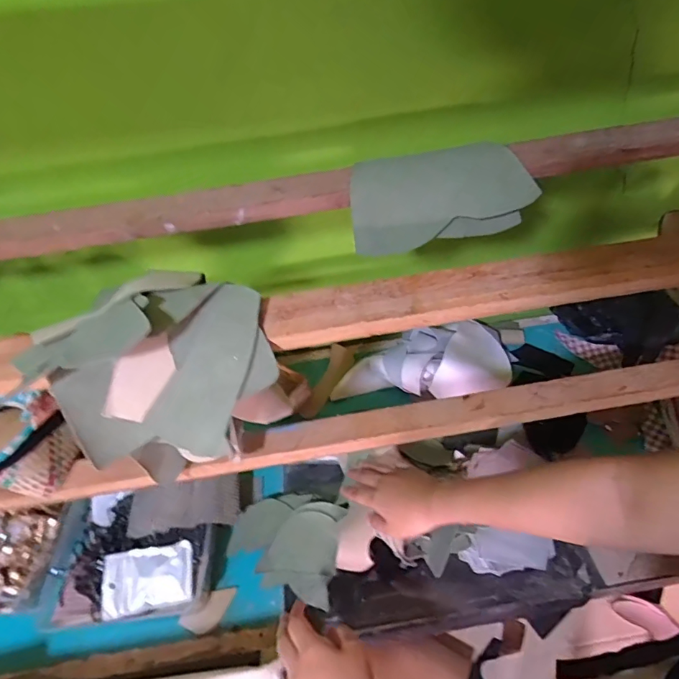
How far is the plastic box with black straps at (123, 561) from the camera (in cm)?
62.6
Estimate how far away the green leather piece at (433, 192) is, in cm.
45.9
